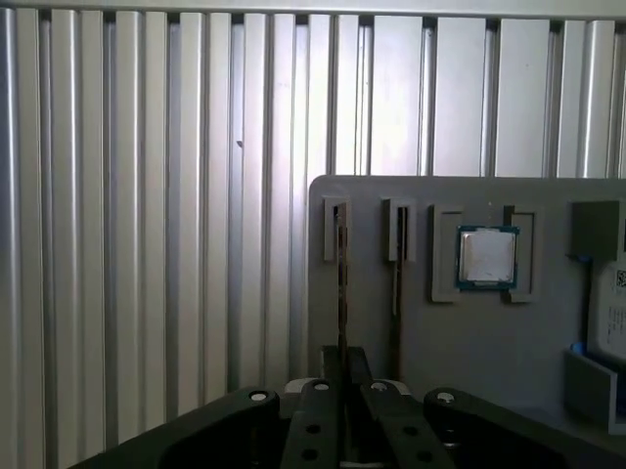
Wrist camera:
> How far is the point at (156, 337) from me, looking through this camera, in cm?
Approx. 24.8 centimeters.
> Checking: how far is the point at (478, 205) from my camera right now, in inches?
Approx. 9.2 inches.
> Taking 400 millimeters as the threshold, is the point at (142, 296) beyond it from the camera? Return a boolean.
False
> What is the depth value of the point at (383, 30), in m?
Approx. 0.237 meters.
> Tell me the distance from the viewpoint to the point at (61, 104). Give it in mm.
Approx. 240 millimeters.
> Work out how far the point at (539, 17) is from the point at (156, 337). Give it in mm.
Approx. 314 millimeters.
